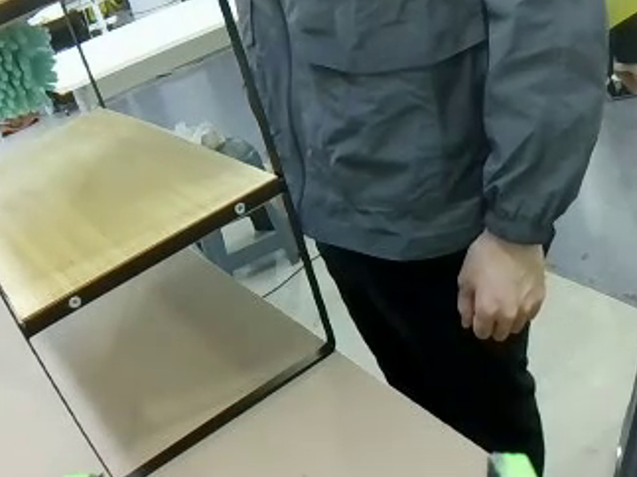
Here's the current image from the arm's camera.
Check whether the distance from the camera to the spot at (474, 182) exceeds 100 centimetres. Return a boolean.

false

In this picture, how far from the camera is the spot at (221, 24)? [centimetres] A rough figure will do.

196 centimetres, roughly.

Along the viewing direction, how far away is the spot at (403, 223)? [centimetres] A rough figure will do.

Approximately 70 centimetres.

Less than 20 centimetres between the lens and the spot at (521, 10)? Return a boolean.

false

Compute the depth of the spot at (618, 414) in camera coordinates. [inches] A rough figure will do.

It's roughly 57 inches from the lens.

